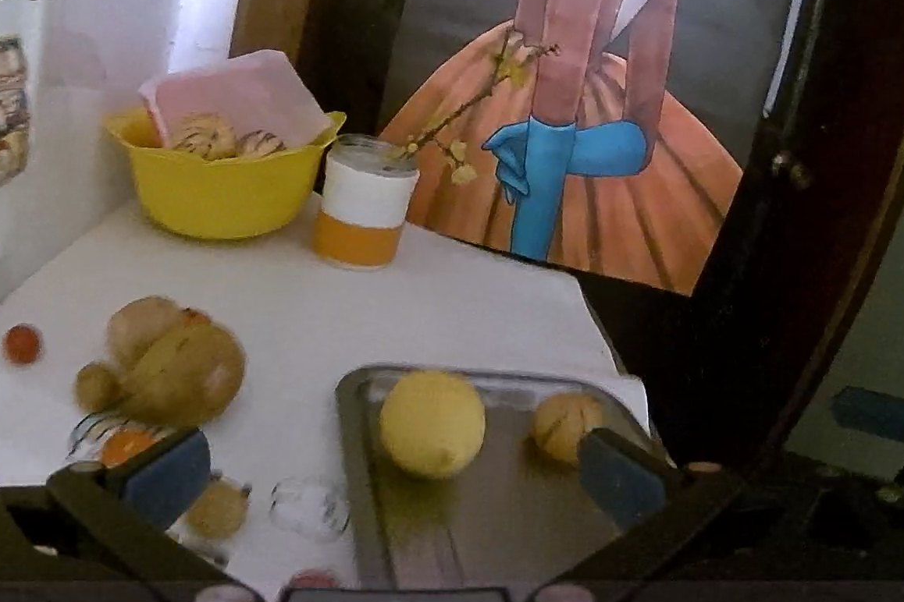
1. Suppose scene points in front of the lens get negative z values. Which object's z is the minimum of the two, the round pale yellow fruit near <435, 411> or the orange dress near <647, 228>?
the orange dress
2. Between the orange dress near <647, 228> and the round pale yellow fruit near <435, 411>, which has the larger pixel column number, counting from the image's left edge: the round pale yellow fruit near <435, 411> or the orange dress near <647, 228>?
the orange dress
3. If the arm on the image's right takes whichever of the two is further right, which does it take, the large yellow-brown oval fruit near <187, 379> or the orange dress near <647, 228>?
the orange dress
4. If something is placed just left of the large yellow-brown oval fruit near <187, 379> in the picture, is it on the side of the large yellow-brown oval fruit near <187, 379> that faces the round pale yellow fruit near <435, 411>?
no
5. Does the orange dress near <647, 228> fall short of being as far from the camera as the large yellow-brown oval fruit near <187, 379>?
no
